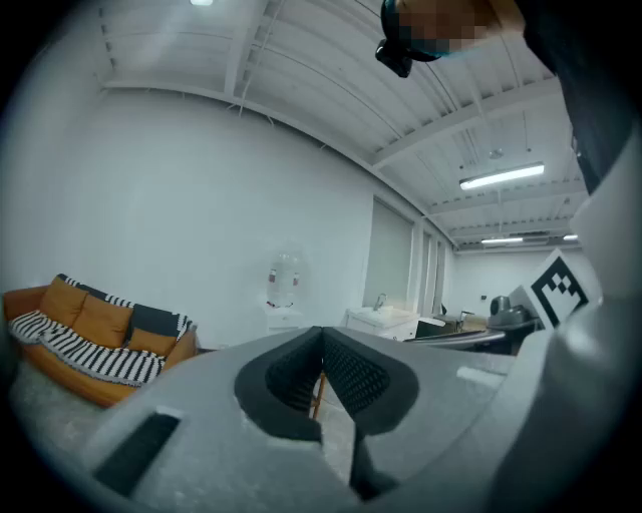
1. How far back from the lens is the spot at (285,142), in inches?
57.0in, roughly.
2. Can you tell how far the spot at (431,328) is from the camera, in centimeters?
Around 204.3cm.
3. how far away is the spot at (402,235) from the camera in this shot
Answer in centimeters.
Estimated at 286.2cm.
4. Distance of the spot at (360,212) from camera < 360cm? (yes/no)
Yes.
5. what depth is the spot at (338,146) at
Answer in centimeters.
I'd estimate 165.1cm.
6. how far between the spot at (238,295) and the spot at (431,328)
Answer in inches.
Somewhere around 111.0in.
